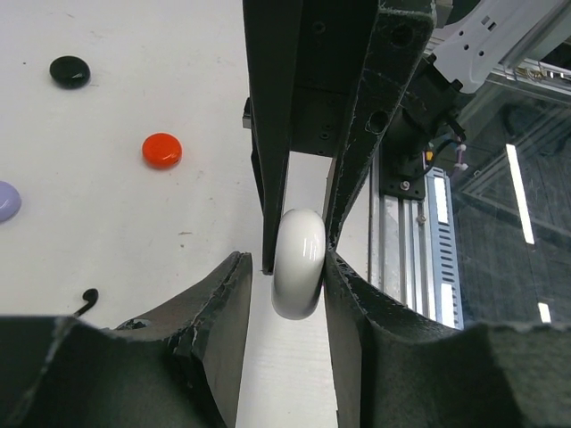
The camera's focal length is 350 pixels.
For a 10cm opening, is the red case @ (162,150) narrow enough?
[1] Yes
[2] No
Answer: 1
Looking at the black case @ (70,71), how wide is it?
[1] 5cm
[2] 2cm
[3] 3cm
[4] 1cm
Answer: 1
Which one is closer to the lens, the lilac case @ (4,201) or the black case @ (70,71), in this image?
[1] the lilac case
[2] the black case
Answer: 1
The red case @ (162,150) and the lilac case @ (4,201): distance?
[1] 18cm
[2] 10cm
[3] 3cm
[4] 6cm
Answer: 1
